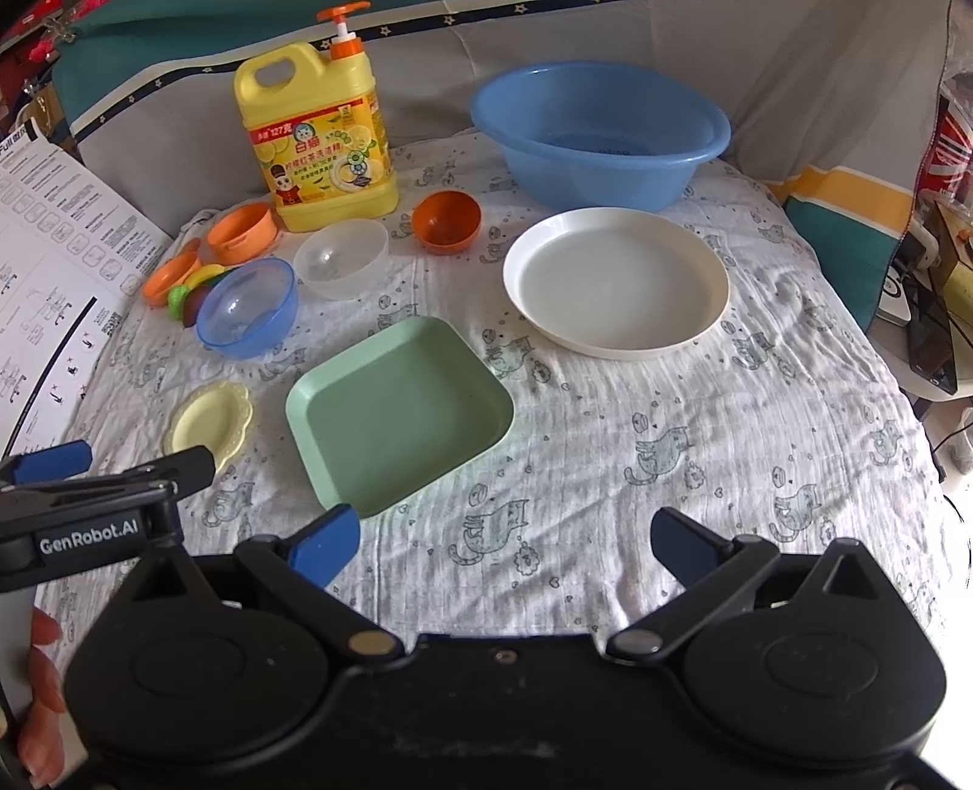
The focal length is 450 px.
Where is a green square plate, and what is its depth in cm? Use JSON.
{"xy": [403, 407], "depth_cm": 31.4}
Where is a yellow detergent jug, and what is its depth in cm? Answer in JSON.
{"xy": [315, 127], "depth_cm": 37.0}
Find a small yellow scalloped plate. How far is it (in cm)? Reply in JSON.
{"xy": [214, 418], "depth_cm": 32.5}
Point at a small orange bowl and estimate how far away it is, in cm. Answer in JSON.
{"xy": [447, 220], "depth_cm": 41.4}
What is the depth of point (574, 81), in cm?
45.7
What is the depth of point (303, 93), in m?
0.337
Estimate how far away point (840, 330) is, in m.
0.317
